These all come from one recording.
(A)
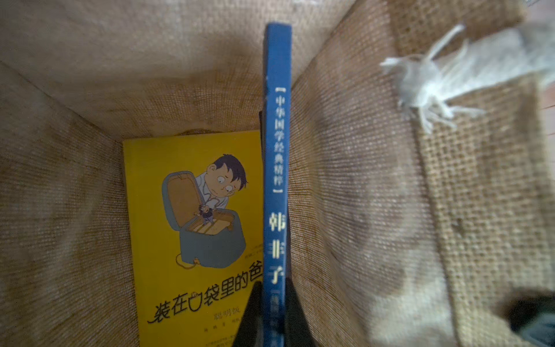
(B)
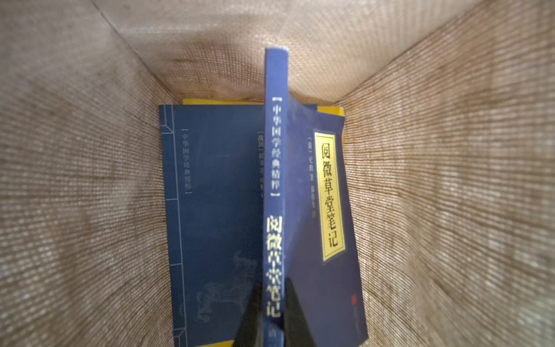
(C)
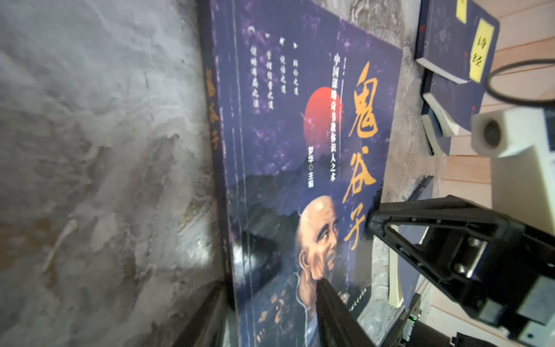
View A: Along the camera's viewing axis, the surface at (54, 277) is 4.5 inches out.
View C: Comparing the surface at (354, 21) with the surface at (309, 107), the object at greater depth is the surface at (354, 21).
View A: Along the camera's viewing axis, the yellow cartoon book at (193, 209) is 7.5 inches out.
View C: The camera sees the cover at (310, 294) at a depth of 5.0 inches.
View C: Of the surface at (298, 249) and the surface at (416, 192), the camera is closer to the surface at (298, 249).
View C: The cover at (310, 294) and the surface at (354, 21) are 7.0 inches apart.
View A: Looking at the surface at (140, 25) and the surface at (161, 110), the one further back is the surface at (161, 110).
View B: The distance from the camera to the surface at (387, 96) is 4.8 inches.
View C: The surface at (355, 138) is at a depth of 5.4 inches.
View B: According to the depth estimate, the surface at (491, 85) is 2.8 inches from the camera.
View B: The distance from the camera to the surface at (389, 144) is 4.9 inches.
